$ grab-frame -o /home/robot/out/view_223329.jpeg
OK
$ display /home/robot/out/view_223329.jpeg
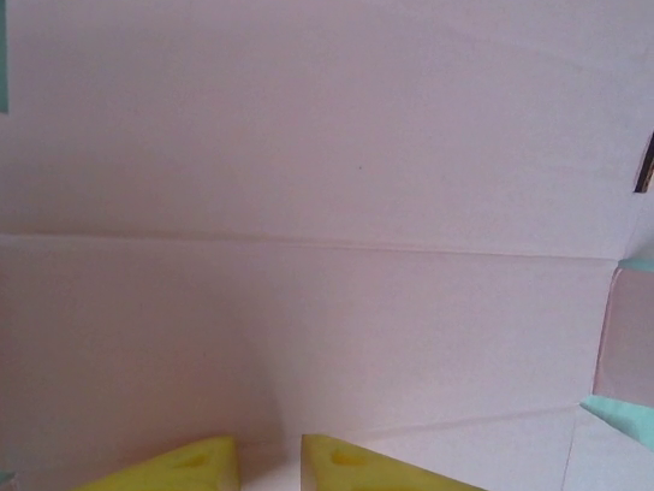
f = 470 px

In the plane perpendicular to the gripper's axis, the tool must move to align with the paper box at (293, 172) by 0 cm to the right and 5 cm up.
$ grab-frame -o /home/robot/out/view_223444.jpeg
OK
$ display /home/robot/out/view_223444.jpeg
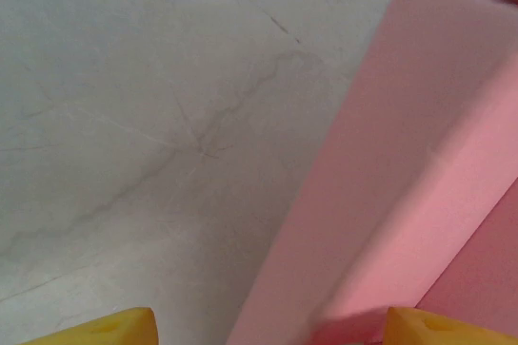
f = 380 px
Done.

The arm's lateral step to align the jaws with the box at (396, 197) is 2 cm to the right.
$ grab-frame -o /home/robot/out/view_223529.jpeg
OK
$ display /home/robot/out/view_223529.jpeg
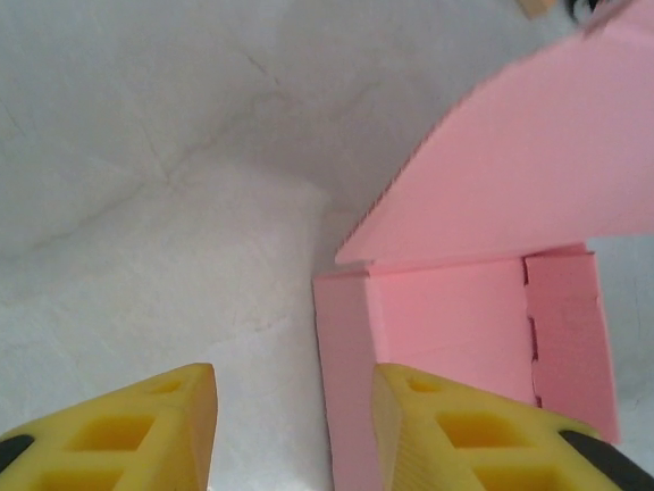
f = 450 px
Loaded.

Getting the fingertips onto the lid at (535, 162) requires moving 7 cm to the right, 3 cm up and 6 cm forward.
